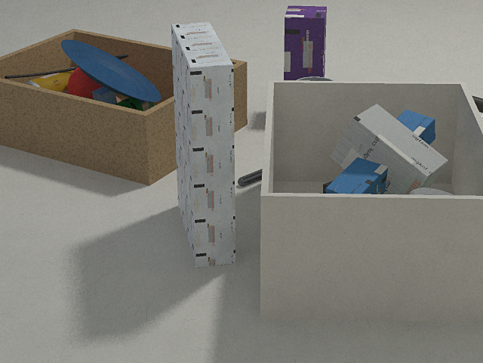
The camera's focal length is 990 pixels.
From the lens, the cube at (x=104, y=95) is about 167 cm away.
Looking at the box at (x=389, y=150) and the plate at (x=110, y=71), what sits nearer the lens is the box.
Looking at point (x=238, y=256) and point (x=147, y=104), the camera sits closer to point (x=238, y=256).
Point (x=371, y=326) sits 121 cm from the camera.
Between the cube at (x=104, y=95) and point (x=184, y=165), the distance is 36 cm.
Point (x=184, y=165) has a depth from the camera of 138 cm.
From where the picture was taken, point (x=470, y=295) is about 120 cm away.
